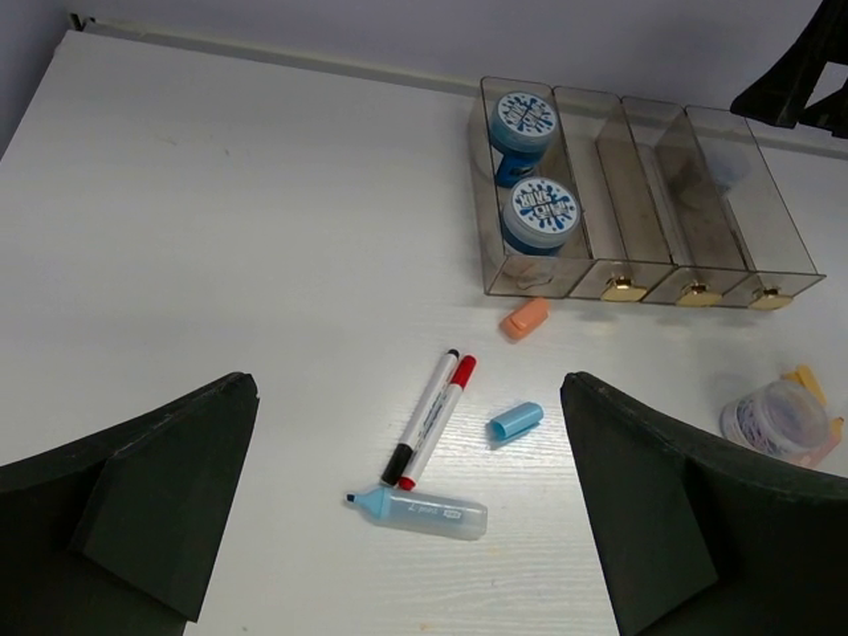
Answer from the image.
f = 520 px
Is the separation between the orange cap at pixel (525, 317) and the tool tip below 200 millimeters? Nope
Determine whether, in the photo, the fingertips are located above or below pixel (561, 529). Above
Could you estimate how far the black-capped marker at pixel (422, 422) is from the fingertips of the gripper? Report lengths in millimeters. Approx. 258 millimeters
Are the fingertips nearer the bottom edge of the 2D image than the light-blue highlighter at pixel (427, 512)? Nope
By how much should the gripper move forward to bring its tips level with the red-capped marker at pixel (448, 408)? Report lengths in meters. Approx. 0.126 meters
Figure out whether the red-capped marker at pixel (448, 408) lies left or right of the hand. Right
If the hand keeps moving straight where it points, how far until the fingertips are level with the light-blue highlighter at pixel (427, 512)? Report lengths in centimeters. Approx. 4.7 centimeters
